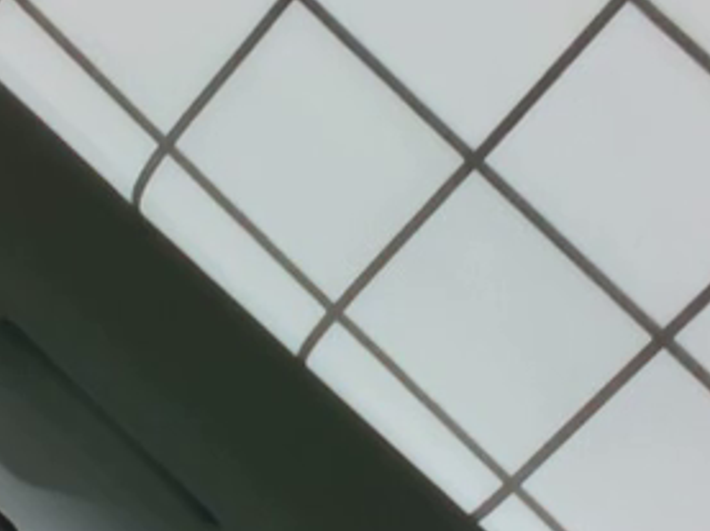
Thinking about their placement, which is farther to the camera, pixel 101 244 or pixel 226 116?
pixel 101 244

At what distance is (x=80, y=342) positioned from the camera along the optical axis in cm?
71.3

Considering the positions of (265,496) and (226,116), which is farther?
(265,496)

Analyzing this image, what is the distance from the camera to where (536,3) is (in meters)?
0.34

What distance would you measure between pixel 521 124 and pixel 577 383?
0.188 feet

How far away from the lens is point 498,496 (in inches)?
13.92

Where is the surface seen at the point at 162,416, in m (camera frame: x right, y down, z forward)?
(-0.090, 0.071, 0.720)

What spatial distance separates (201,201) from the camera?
36.4 cm

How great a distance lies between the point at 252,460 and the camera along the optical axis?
72.3 cm

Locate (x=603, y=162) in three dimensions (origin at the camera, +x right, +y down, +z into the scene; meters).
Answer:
(0.052, -0.021, 0.336)

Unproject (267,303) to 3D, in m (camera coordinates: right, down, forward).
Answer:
(-0.020, 0.009, 0.364)

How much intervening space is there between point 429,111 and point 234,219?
5.2 centimetres

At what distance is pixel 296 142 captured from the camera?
353 mm

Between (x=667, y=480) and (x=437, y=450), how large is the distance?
0.05m

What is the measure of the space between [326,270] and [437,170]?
0.112 ft

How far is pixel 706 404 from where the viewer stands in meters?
0.34

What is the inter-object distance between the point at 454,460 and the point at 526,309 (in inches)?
1.56

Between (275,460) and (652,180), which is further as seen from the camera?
(275,460)

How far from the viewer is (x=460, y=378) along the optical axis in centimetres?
35.0

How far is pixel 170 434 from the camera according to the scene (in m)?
0.72
